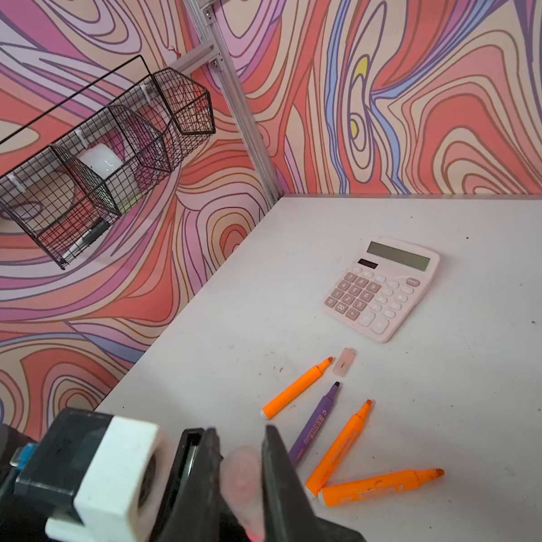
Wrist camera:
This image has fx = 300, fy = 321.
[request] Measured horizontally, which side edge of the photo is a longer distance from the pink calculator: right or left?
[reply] Left
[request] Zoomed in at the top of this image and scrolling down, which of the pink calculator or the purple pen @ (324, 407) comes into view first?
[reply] The pink calculator
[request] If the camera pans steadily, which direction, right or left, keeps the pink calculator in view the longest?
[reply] Right
